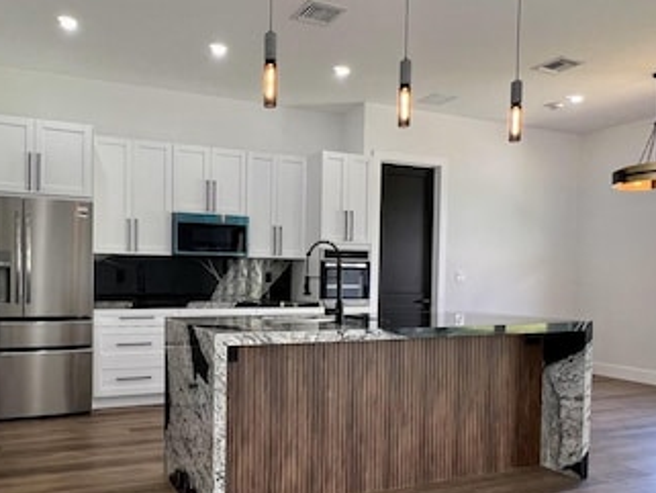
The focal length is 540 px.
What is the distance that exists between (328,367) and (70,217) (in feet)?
8.35

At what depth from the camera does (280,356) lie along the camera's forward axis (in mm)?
2611

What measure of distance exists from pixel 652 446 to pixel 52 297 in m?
4.47

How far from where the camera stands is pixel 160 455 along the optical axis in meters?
3.17

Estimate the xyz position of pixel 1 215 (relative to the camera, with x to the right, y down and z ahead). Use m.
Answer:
(-2.46, -0.23, 3.70)

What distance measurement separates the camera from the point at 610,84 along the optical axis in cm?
567

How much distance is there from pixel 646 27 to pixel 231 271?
3.77 m

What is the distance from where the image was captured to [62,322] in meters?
3.92

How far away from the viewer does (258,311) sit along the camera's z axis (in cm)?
464

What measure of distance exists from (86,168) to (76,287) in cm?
99

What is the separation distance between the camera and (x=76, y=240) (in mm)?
4043

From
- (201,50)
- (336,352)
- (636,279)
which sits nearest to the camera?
(336,352)

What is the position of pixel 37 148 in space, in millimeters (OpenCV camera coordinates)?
(-2328, -780, 4022)

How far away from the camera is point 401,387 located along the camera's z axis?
2986 millimetres

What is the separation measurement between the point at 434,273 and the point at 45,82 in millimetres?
4416

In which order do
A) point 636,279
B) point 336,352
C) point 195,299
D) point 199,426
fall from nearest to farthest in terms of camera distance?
point 199,426, point 336,352, point 195,299, point 636,279

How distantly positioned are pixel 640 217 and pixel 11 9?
21.9ft

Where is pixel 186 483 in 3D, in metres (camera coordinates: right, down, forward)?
(-0.71, 1.18, 2.49)

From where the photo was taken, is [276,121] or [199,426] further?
[276,121]

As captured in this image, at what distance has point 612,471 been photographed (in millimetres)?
3501

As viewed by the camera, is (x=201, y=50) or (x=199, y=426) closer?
(x=199, y=426)

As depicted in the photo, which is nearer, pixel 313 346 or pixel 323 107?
pixel 313 346

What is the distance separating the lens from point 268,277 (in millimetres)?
5621
